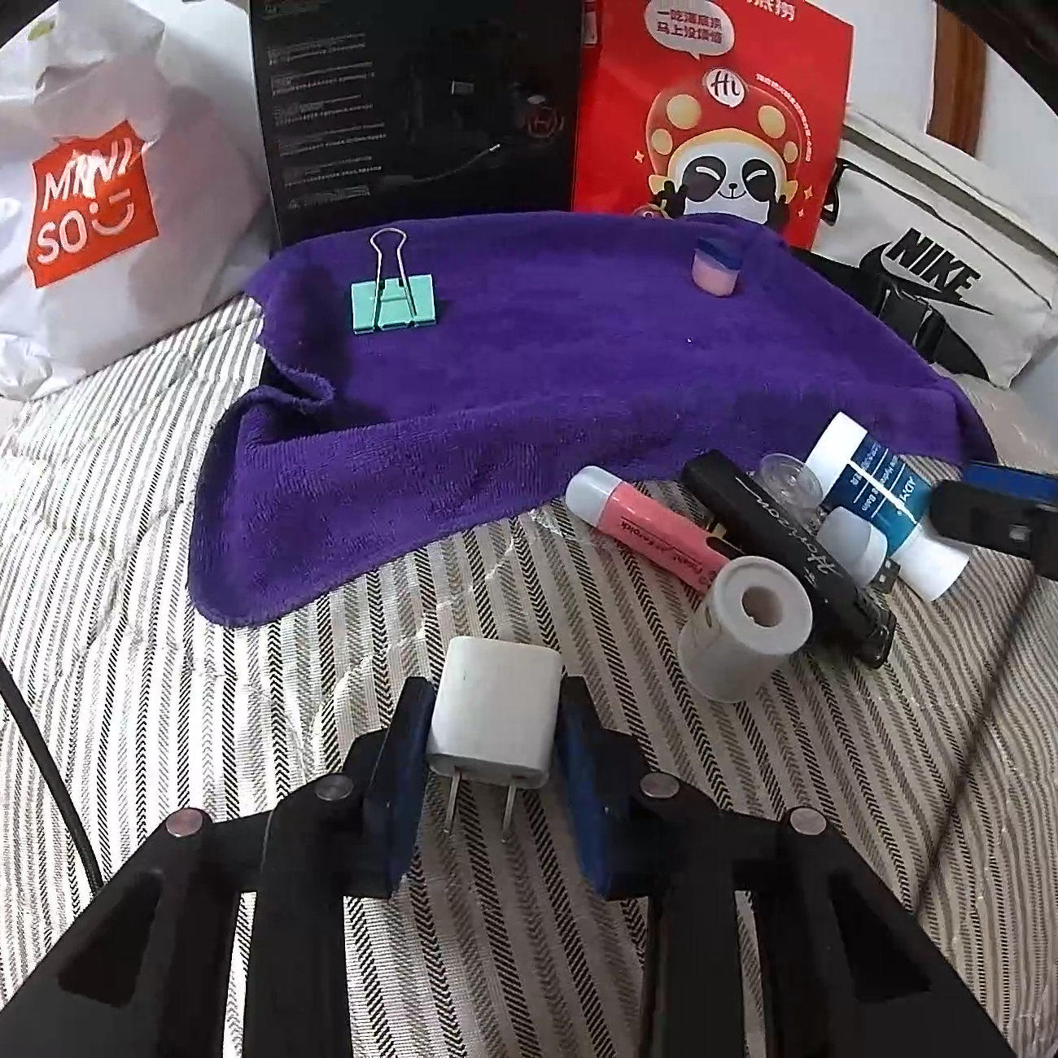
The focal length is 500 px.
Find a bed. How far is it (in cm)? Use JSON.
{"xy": [119, 675], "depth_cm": 12.6}
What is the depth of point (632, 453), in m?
0.152
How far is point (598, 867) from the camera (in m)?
0.065
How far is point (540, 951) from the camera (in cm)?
8.9
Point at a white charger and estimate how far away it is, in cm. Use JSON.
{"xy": [496, 709], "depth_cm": 10.0}
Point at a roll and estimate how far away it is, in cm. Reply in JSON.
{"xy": [745, 626], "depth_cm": 10.6}
